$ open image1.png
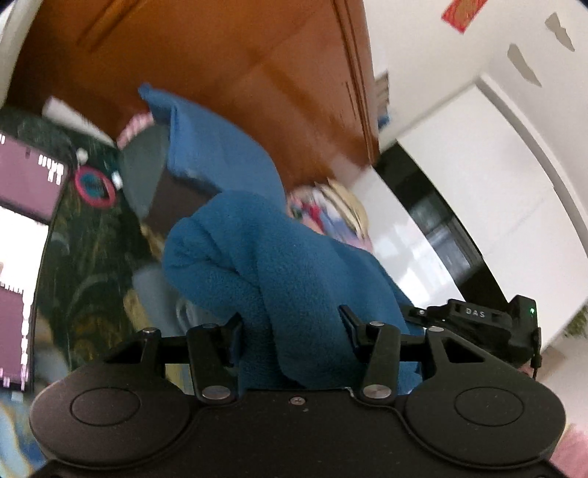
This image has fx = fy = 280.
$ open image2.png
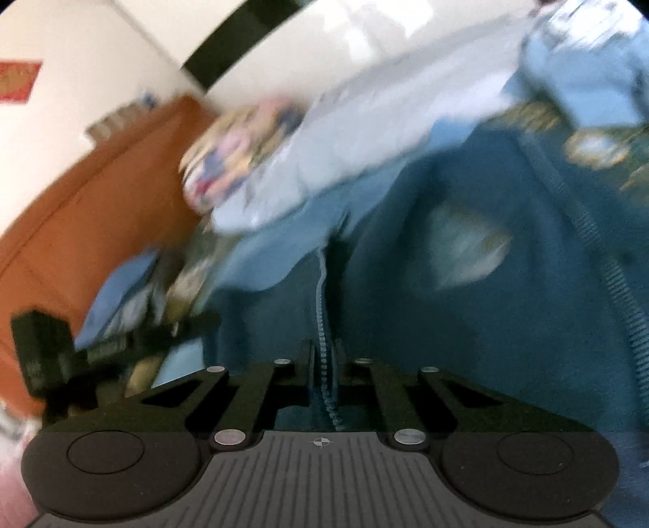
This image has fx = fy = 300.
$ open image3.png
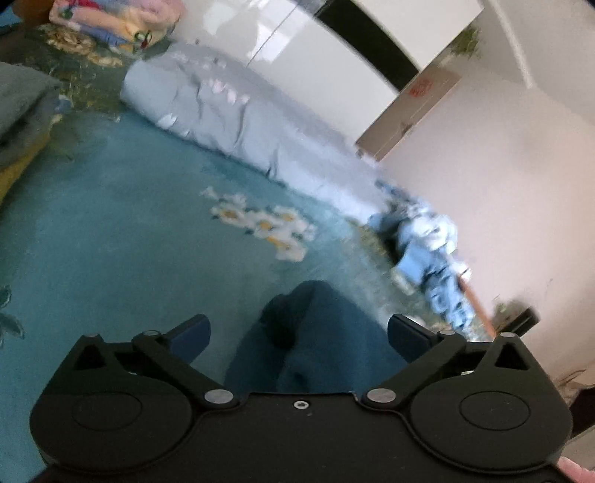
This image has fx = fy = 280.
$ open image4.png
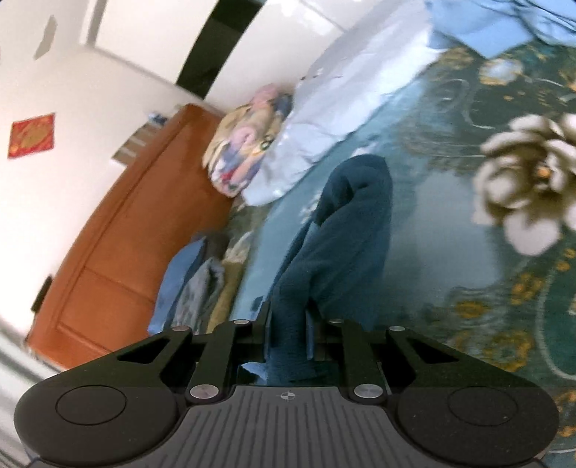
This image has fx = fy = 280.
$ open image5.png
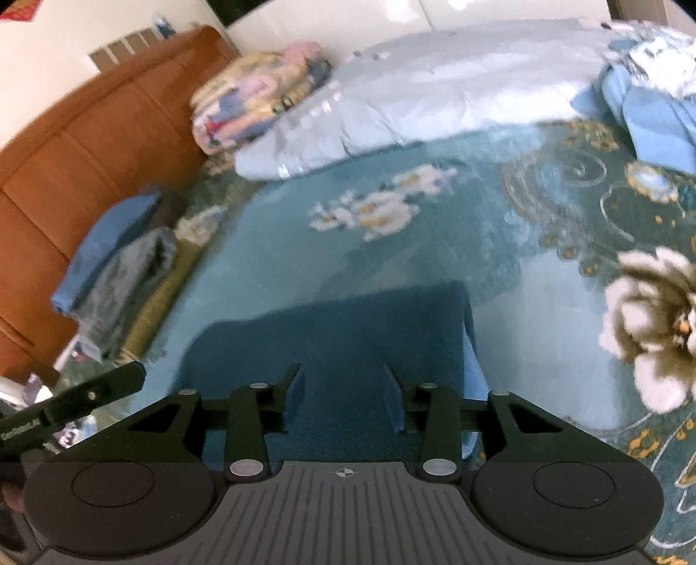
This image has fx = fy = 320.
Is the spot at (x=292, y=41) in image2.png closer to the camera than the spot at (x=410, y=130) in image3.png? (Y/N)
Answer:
Y
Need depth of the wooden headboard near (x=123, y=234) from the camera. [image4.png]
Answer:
approx. 1.07 metres
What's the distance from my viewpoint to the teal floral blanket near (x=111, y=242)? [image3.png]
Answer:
approx. 0.22 metres
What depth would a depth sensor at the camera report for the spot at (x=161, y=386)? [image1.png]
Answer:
approx. 0.06 metres
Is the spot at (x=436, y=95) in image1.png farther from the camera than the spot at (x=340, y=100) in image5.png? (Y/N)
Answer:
Y
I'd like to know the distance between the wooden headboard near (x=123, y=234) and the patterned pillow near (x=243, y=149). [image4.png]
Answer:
approx. 0.66 metres
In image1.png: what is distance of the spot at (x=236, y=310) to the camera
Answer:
approx. 0.12 metres
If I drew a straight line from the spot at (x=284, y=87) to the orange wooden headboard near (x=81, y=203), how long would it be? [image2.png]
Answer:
approx. 1.32 metres
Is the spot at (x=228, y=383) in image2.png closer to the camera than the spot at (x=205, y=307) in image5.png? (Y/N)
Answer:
Y
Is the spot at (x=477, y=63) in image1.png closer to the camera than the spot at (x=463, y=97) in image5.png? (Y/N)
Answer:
N
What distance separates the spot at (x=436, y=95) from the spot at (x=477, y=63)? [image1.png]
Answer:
approx. 0.47 metres
